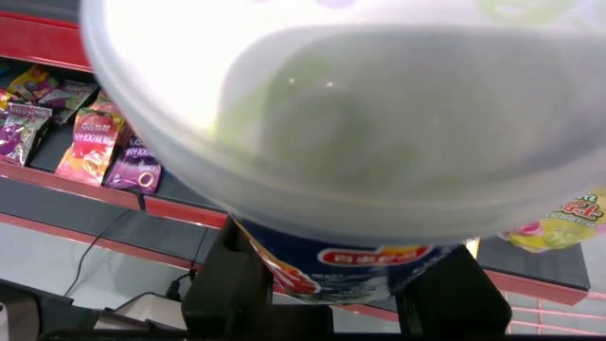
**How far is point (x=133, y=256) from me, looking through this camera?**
1053 millimeters

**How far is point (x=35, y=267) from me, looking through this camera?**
1050 millimeters

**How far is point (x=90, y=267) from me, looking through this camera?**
1050 millimeters

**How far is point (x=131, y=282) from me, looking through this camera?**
1026 millimeters

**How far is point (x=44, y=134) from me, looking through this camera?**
714 millimeters

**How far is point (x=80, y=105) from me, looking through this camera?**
750 millimeters

